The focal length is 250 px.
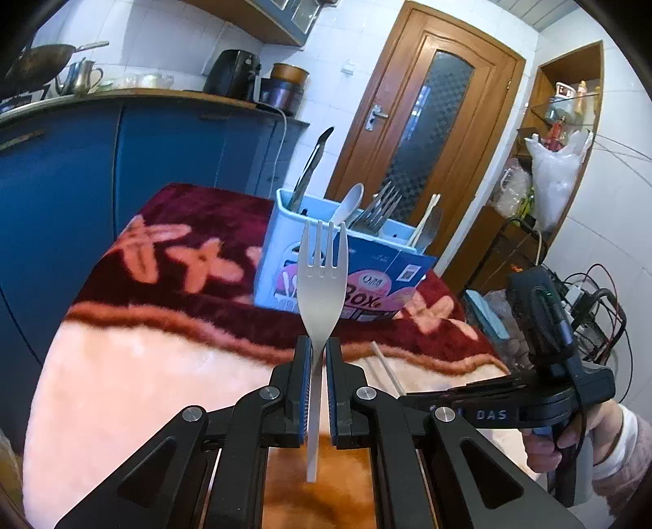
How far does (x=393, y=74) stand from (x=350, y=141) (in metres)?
0.54

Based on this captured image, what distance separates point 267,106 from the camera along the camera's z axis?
1.05 meters

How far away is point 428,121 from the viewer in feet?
3.90

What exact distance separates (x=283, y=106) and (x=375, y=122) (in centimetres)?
55.2

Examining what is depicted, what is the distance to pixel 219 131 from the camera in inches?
28.68

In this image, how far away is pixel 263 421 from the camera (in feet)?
0.22

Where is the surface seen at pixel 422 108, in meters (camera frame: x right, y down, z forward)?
(0.607, -1.014, 1.157)

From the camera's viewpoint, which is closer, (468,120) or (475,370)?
(475,370)

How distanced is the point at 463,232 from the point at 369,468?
5.090 feet

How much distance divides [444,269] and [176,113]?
5.258 feet

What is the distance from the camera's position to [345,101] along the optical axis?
125.4 centimetres

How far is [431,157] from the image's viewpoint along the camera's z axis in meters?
1.29

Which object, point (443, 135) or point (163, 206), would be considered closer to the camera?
point (163, 206)

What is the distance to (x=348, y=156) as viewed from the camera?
1.42m

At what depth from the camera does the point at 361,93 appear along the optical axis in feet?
3.96

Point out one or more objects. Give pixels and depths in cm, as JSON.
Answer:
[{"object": "utensil box", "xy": [372, 261], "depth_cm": 23.2}, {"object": "fork", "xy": [322, 277], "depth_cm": 12.8}, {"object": "blanket", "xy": [163, 366], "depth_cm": 16.3}]

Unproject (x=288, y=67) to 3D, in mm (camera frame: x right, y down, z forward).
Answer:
(-179, -1191, 1038)

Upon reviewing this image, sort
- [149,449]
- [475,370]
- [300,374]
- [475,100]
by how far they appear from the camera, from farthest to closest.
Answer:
1. [475,100]
2. [475,370]
3. [300,374]
4. [149,449]
